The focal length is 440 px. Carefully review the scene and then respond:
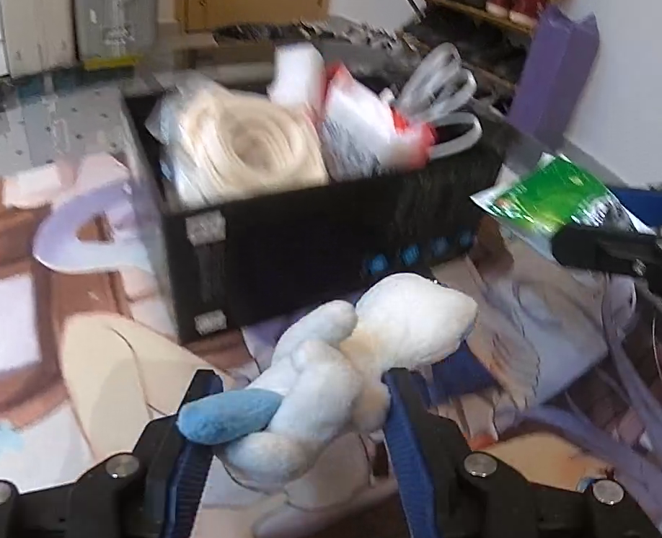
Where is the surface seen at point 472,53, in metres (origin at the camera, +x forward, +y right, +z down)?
(1.493, 0.552, -0.817)

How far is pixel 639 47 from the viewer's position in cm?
110.2

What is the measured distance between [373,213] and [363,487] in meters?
0.114

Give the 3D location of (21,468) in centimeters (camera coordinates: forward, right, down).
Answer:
(12.9, -12.0, 7.9)

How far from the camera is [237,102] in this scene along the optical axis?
0.175 m

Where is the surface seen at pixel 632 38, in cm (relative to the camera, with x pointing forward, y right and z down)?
(111.1, 105.1, -78.1)

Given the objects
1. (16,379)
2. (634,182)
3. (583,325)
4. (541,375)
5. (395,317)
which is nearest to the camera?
(395,317)

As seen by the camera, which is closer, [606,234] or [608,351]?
[606,234]

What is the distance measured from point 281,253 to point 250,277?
16 millimetres

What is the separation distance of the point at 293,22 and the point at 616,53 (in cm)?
184.9

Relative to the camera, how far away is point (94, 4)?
132.0 cm

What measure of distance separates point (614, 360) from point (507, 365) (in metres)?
0.083

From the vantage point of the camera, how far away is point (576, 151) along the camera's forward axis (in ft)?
4.841

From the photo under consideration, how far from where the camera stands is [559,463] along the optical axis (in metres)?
0.170

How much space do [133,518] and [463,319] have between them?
0.108 m

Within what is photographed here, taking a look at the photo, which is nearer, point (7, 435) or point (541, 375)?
point (7, 435)

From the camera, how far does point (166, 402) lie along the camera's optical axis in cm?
16.7

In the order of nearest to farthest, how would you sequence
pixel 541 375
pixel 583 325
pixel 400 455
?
pixel 400 455 → pixel 541 375 → pixel 583 325

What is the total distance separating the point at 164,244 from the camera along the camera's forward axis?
5.85 inches

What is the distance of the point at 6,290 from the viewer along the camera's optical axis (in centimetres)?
18.9

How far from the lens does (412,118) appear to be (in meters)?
0.216

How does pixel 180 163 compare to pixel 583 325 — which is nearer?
pixel 180 163

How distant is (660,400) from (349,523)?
0.664ft
